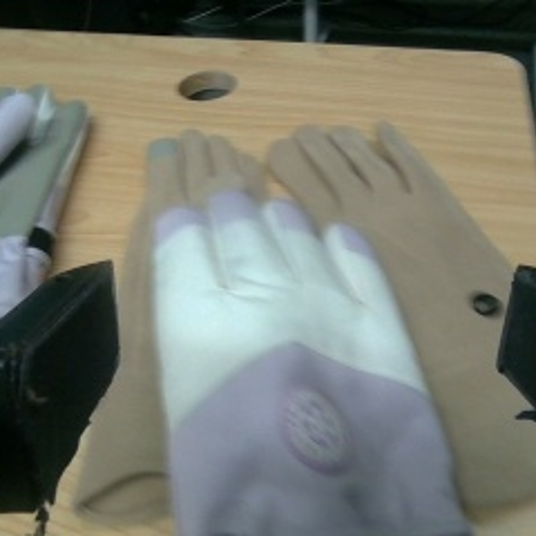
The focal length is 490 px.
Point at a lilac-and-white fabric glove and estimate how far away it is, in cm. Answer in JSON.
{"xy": [280, 369], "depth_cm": 17.5}
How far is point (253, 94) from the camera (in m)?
0.393
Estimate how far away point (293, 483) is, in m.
0.154
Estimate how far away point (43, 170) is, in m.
0.308
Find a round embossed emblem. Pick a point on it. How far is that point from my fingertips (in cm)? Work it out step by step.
Where the fingertips would meet: at (298, 295), depth ≈ 11.2 cm
Round embossed emblem: at (313, 427), depth ≈ 16.4 cm
Forward = object depth - fingertip depth = 16.4 - 11.2 = 5.2 cm
Right of the fingertips ≈ 0.9 cm
Down from the fingertips ≈ 4.8 cm
Distance = sqrt(forward^2 + right^2 + down^2) = sqrt(5.2^2 + 0.9^2 + 4.8^2) = 7.1 cm
